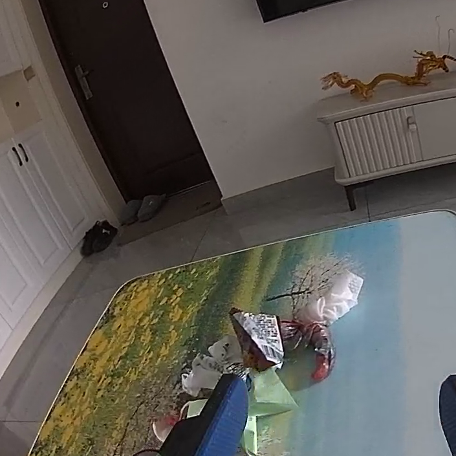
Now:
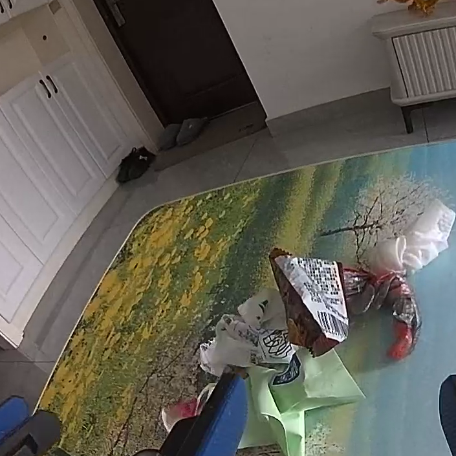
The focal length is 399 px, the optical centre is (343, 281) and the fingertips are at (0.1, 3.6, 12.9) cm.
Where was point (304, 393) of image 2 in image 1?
[255, 398]
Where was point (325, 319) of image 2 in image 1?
[266, 349]
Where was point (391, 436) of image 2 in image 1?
[316, 430]
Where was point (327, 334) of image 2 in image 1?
[268, 358]
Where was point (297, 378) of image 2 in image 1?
[250, 389]
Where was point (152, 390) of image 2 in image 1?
[141, 416]
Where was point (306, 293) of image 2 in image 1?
[254, 334]
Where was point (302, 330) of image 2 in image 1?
[252, 356]
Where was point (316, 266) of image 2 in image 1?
[261, 318]
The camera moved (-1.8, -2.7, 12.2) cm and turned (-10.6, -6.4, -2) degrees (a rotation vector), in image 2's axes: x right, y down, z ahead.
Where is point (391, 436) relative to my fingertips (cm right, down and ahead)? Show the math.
In image 1: (316, 430)
Lens distortion: large, but it has little effect on this depth
With the camera's turn undone = (316, 430) rotated by (10.6, 6.4, 2) degrees = (357, 350)
Disparity in y = 350 - 436 = -86 px
Pixels from centre = 350 - 281 = 69 px
Depth = (focal length * move down - pixels from centre * move ahead) / disparity = (399 * (-2.7) - 69 * 12.2) / (-86) = (-1077.3 - 841.8) / (-86) = -1919.1 / (-86) = 22.3 cm
Right of the camera: about 2.9 cm
Down from the camera: about 9.1 cm
Offset = (right, down, depth) - fingertips = (2.9, 9.1, 22.3) - (0.1, 3.6, 12.9) = (2.8, 5.5, 9.4) cm
Between the fingers? no
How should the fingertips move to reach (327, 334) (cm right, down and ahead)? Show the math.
In image 1: (268, 358)
Lens distortion: small
With the camera's turn undone = (268, 358) rotated by (10.6, 6.4, 2) degrees = (313, 281)
Disparity in y = 281 - 334 = -53 px
Pixels from centre = 281 - 281 = 0 px
Depth = (focal length * move down - pixels from centre * move ahead) / disparity = (399 * (-2.7) - 0 * 12.2) / (-53) = (-1077.3 - 0) / (-53) = -1077.3 / (-53) = 20.3 cm
Right of the camera = (x - centre x) * depth / focal length = (327 - 343) * 20.3 / 399 = -0.8 cm
Down from the camera = (y - centre y) * depth / focal length = (334 - 281) * 20.3 / 399 = 2.7 cm
Offset = (right, down, depth) - fingertips = (-0.8, 2.7, 20.3) - (0.1, 3.6, 12.9) = (-0.9, -0.9, 7.4) cm
Between the fingers? no
